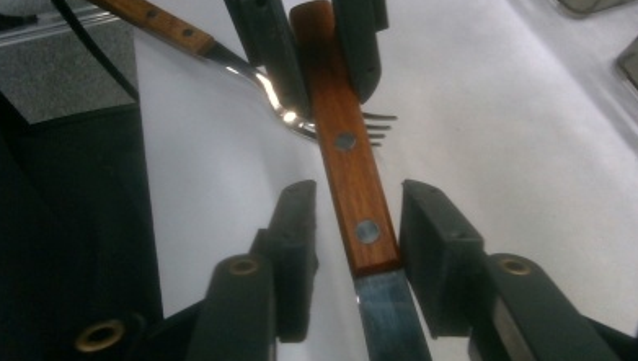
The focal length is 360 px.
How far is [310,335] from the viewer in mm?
130

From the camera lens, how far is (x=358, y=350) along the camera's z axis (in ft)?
0.42

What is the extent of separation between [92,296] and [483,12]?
0.25 meters

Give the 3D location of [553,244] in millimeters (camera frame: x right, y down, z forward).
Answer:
(98, 26, 144)

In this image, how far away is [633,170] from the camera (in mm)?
157

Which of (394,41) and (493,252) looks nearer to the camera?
(493,252)

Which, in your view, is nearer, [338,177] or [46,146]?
[338,177]

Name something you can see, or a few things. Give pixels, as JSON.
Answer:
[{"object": "wood-handled fork", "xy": [252, 69]}]

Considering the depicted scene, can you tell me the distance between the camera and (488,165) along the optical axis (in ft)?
0.52

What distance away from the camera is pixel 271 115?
6.77 inches

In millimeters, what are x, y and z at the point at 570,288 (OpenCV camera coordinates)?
(99, 43, 136)

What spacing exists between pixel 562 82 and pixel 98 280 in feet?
0.81

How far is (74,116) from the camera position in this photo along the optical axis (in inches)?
12.70

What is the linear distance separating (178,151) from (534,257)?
0.527 feet

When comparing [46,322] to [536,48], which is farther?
[536,48]

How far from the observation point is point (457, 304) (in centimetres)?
6.8

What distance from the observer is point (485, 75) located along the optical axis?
0.18 meters

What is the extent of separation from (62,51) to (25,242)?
1135 mm
